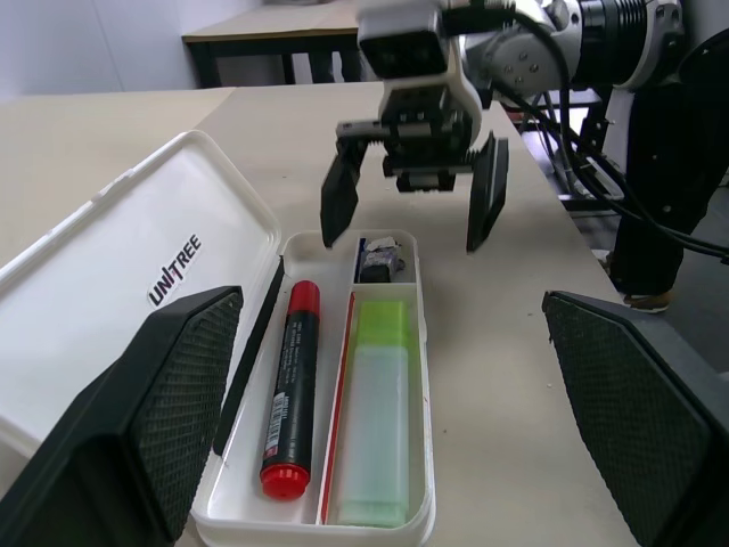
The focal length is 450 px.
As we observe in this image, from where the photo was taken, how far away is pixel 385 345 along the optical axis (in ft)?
0.745

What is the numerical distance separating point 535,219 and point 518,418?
18.1 cm

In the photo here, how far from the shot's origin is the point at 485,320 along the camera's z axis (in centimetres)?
24.2

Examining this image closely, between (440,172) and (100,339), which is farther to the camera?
(440,172)

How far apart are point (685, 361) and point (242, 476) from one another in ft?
0.531

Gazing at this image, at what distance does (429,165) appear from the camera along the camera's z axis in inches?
11.26

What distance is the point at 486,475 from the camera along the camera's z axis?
170 millimetres

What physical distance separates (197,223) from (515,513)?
0.184m

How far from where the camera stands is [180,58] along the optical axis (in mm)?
1132

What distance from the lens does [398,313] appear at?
9.67 inches

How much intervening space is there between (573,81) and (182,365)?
31.7 centimetres

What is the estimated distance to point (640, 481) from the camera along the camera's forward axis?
2.65 inches

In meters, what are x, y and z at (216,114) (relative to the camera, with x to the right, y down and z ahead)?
(-0.214, -0.234, 0.649)

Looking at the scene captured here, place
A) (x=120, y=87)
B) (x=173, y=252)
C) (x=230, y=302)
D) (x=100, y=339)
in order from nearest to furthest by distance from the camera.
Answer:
(x=230, y=302), (x=100, y=339), (x=173, y=252), (x=120, y=87)

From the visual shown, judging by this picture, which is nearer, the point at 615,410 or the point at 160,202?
the point at 615,410

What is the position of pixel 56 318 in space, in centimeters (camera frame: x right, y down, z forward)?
(-10.2, 1.4, 14.7)

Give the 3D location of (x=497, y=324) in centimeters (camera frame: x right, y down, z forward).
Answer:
(7.0, 2.6, 23.9)

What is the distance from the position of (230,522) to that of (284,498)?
0.81 inches

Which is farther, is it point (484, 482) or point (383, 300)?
point (383, 300)

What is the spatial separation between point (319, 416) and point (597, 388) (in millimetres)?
142

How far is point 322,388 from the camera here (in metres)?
0.212

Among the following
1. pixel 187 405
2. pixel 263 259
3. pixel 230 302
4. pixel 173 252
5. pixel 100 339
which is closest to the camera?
pixel 187 405

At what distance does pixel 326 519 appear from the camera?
158 mm
